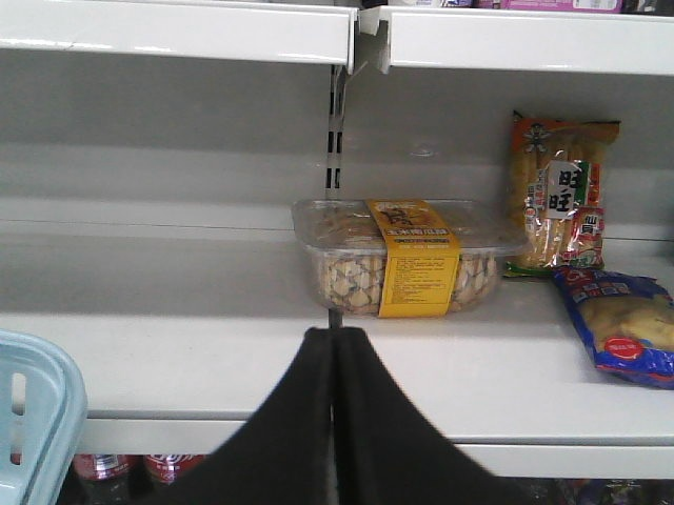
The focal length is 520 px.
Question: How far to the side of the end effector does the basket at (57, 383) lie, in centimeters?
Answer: Left: 17.4 cm.

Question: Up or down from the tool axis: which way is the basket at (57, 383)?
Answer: Down.

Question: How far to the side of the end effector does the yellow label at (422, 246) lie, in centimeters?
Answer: Right: 8.7 cm.

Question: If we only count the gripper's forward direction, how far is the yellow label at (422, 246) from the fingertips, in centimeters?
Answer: 36.0 cm.

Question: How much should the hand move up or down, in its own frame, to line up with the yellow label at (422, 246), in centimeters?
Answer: Down: 12.1 cm.

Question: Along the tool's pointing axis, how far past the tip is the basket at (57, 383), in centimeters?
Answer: 17.5 cm.

